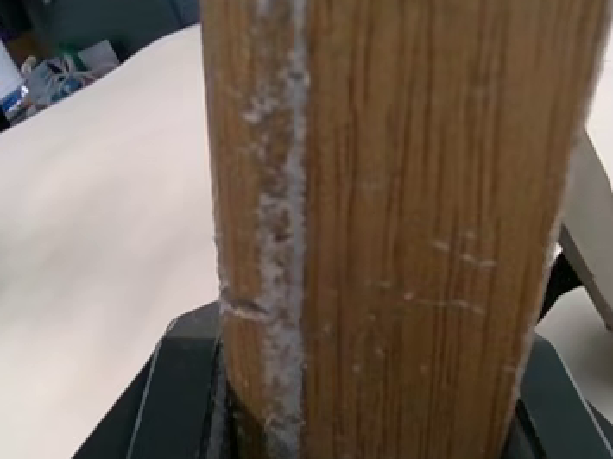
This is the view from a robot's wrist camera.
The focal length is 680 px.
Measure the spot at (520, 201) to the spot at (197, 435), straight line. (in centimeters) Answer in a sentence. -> Taking depth into account, the spot at (520, 201) and the spot at (197, 435) are 3.5 cm apart.
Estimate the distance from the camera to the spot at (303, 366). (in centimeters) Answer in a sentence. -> The spot at (303, 366) appears at a camera distance of 5.9 cm.
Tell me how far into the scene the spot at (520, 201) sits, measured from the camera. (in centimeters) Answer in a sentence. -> Along the camera's viewing axis, the spot at (520, 201) is 5.6 cm out.
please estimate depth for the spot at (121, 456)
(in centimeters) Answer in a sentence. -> In this image, the depth of the spot at (121, 456) is roughly 5.9 cm.
